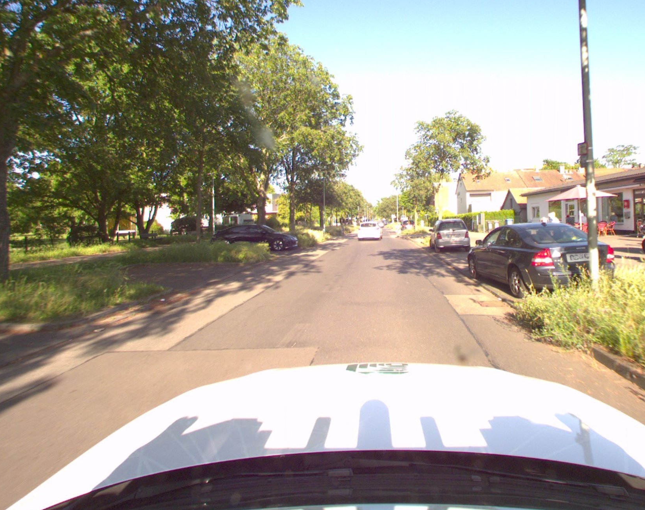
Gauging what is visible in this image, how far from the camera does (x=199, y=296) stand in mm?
9137

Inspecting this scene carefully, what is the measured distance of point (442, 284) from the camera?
9068 millimetres

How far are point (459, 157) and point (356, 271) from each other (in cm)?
1348

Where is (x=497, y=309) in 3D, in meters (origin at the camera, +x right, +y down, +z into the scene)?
(3.13, 0.95, 6.51)

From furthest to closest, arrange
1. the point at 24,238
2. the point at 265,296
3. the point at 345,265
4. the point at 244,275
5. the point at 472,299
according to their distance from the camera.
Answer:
1. the point at 24,238
2. the point at 345,265
3. the point at 244,275
4. the point at 265,296
5. the point at 472,299

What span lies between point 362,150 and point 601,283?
27.1 m

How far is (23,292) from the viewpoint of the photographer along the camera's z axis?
799 centimetres

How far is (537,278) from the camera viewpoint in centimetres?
655

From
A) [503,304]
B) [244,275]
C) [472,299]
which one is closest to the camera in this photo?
[503,304]

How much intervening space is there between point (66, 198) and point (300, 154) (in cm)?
1686

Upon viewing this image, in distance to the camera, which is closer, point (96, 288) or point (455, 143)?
point (96, 288)

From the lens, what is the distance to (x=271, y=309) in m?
7.30

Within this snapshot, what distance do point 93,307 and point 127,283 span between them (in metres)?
1.72

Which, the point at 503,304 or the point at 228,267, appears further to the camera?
the point at 228,267

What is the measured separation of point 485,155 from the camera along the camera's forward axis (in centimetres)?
2167

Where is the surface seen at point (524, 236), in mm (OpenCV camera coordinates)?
(3932, -337, 6919)

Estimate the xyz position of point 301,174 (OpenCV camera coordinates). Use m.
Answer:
(-1.86, -7.70, 36.83)

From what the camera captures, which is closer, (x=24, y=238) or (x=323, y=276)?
(x=323, y=276)

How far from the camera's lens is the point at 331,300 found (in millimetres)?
7607

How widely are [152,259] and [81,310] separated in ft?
28.9

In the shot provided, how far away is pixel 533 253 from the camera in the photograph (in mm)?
6508

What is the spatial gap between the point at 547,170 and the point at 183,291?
218 ft

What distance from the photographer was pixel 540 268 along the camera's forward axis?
21.2 ft
